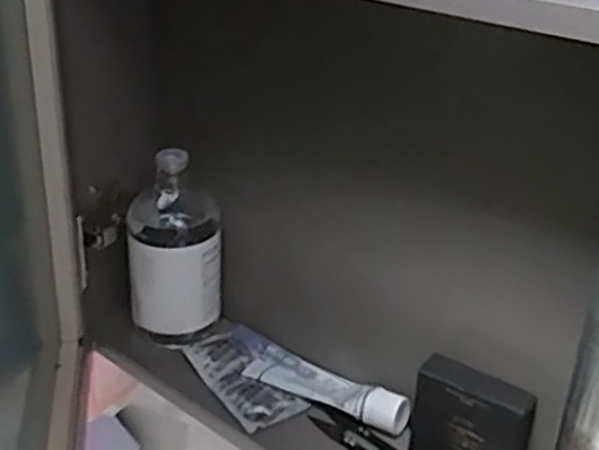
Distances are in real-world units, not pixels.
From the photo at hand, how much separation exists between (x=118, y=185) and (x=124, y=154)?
0.028 meters

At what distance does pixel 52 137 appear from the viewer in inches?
21.20

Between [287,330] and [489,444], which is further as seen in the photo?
[287,330]

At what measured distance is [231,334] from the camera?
68.6cm

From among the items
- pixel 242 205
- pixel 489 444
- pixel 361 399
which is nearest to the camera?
pixel 489 444

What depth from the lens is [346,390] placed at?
2.000 feet

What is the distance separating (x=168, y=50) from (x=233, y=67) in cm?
5.5

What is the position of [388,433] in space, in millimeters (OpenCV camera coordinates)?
(65, 152, 580)

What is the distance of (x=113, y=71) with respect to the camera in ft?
2.017

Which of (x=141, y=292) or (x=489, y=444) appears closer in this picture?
(x=489, y=444)

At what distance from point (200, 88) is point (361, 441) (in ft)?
1.012

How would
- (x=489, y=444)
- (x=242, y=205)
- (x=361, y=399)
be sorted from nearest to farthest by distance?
(x=489, y=444) → (x=361, y=399) → (x=242, y=205)

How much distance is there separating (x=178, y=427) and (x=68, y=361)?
0.436 m

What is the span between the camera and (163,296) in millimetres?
621

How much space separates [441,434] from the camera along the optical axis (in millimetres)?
543

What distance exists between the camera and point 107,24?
0.591 metres

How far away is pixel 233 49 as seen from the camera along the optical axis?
634 mm

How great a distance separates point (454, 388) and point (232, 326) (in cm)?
23.7

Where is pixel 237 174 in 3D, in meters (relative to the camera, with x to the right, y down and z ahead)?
(-0.054, -0.045, 0.674)

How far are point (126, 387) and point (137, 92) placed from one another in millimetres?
318

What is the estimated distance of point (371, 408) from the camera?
0.579 metres

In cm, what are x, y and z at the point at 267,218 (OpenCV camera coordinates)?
(-2.9, -0.6, 67.9)

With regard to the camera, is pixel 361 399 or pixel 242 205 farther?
pixel 242 205
